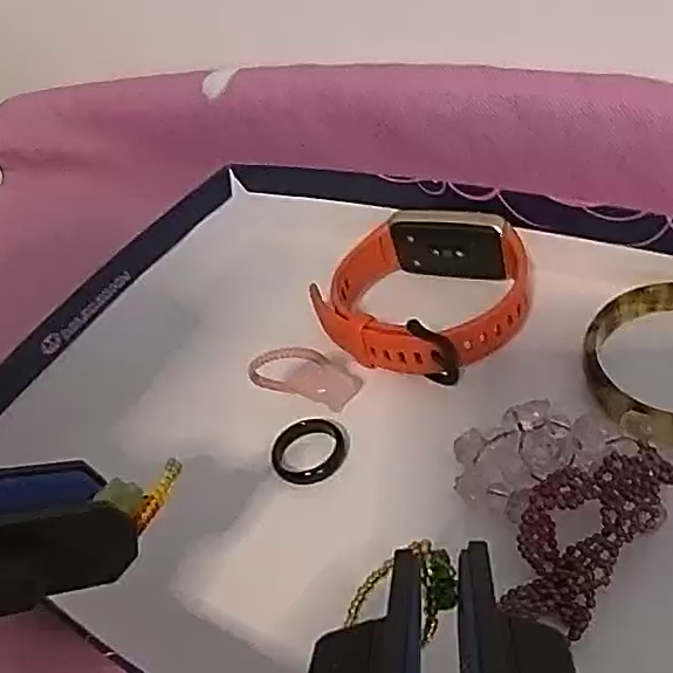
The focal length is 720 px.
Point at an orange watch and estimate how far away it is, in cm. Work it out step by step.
Position in the image: (483, 247)
Edge pixels: (350, 355), (513, 229)
Apparent size = sqrt((513 - 350)^2 + (355 - 229)^2) = 206 px
Real size: about 6.8 cm
Distance = focal length * real size / apparent size = 720 * 6.8 / 206 = 23.8 cm
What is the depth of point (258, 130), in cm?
35.6
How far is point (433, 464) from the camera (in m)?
0.199
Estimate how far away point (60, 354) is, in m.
0.240
